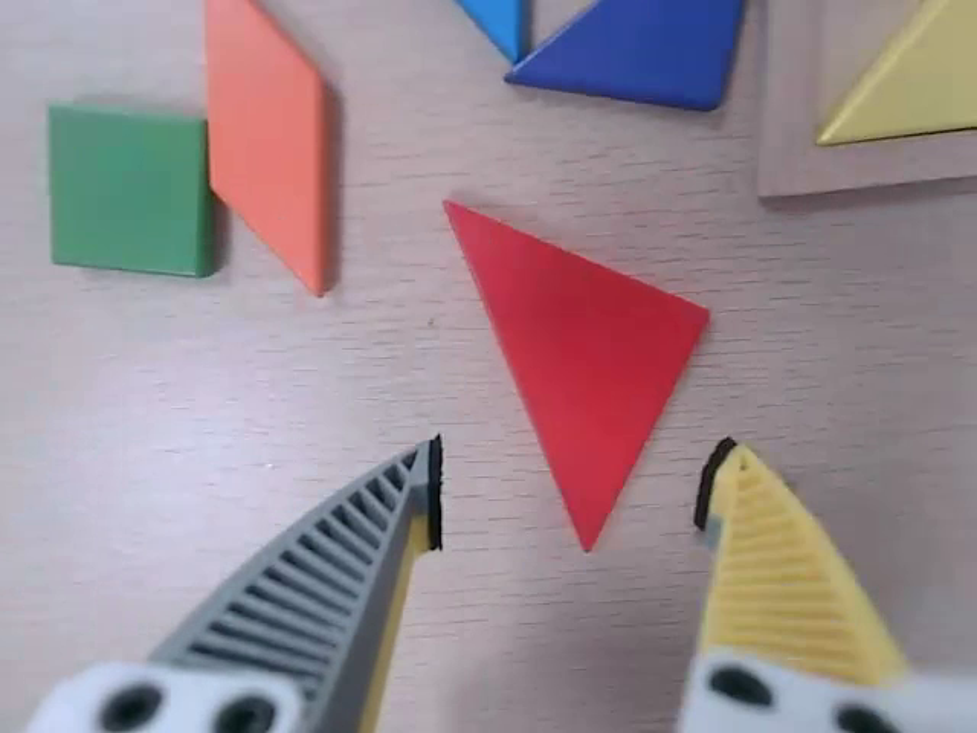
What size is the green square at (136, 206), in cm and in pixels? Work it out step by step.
Actual size ~ 3.6 cm
Edge pixels: (136, 107), (136, 271)
Size in pixels = 271 - 107 = 164 px
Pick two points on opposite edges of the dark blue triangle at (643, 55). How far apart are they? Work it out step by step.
Actual size ~ 4.4 cm
Edge pixels: (527, 55), (735, 55)
Size in pixels = 735 - 527 = 208 px
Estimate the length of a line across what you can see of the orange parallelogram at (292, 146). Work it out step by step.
Actual size ~ 2.9 cm
Edge pixels: (210, 150), (338, 145)
Size in pixels = sqrt((338 - 210)**2 + (150 - 145)**2) = 128 px
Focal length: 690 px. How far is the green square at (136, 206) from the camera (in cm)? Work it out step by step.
Distance = focal length * actual size / size in pixels = 690 * 3.6 / 164 = 15.1 cm
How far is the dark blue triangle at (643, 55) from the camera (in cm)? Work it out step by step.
Distance = focal length * actual size / size in pixels = 690 * 4.4 / 208 = 14.6 cm
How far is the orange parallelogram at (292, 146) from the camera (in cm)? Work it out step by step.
Distance = focal length * actual size / size in pixels = 690 * 2.9 / 128 = 15.6 cm
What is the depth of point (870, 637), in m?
0.082
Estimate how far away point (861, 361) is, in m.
0.174
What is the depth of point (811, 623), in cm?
8.5
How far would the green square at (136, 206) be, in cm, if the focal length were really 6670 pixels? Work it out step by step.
Distance = focal length * actual size / size in pixels = 6670 * 3.6 / 164 = 146.4 cm
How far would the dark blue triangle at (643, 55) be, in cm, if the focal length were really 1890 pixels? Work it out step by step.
Distance = focal length * actual size / size in pixels = 1890 * 4.4 / 208 = 40.0 cm
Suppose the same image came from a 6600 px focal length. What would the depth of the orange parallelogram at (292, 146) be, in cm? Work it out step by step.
Distance = focal length * actual size / size in pixels = 6600 * 2.9 / 128 = 149.5 cm
